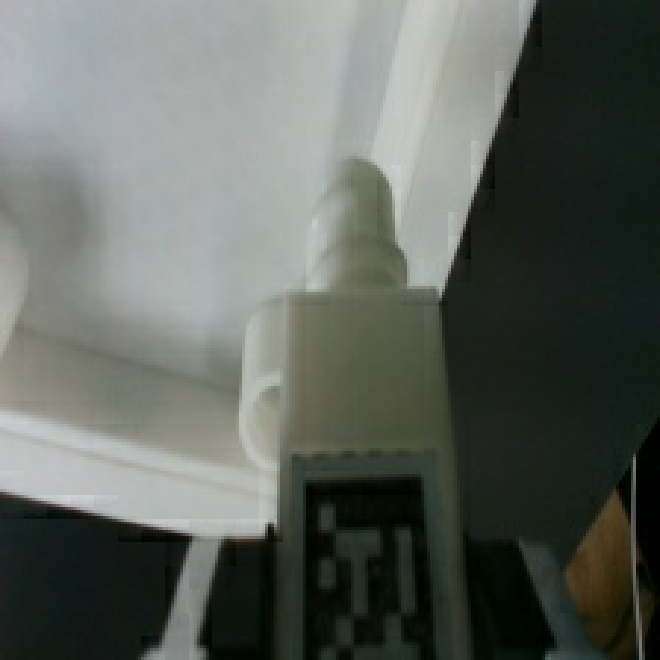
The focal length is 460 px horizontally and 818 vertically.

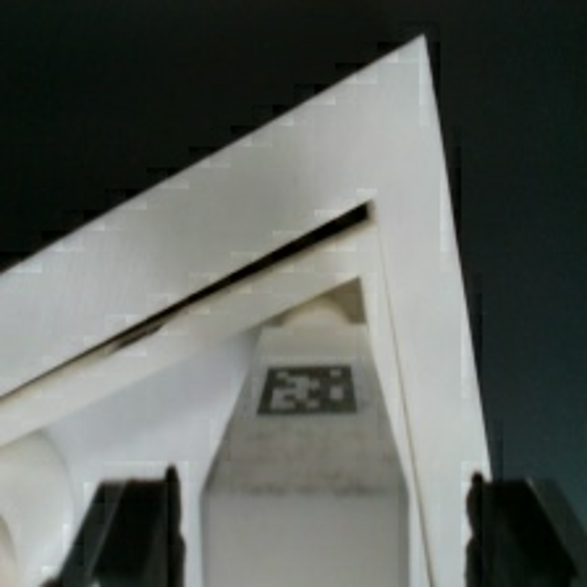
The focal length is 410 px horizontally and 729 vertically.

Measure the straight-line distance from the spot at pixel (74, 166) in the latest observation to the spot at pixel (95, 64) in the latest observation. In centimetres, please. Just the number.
2.2
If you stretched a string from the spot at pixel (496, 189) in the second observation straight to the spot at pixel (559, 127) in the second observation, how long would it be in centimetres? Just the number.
2.3
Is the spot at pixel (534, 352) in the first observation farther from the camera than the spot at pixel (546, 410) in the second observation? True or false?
true
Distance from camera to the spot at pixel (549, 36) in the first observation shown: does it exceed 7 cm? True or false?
true
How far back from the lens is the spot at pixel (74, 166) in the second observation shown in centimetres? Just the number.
14.8
